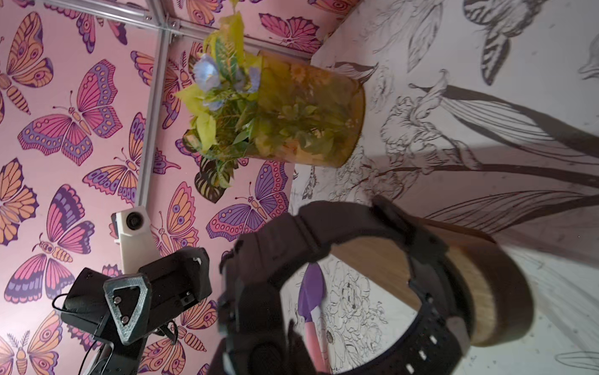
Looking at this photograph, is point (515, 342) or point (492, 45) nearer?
point (515, 342)

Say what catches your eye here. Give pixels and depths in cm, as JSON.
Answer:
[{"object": "black watch", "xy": [433, 351], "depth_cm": 10.8}]

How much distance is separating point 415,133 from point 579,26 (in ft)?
0.47

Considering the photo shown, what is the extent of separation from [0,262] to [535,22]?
105.4cm

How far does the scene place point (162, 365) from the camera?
0.77m

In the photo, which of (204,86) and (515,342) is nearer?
(515,342)

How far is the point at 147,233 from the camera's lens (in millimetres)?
347

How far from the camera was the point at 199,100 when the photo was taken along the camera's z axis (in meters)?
0.42

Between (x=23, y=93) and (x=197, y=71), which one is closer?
(x=197, y=71)

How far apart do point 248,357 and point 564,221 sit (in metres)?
0.22

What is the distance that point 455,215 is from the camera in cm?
27.3

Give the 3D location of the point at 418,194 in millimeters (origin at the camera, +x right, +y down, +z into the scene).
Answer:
(121, 7, 320)

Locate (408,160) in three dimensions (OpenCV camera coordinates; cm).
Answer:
(11.9, -2.8, 34.2)

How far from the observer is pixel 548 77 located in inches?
8.71

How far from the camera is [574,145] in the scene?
20.2cm

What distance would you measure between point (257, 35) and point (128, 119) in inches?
15.73

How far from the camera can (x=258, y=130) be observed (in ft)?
1.35

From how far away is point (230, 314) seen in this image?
0.244 ft
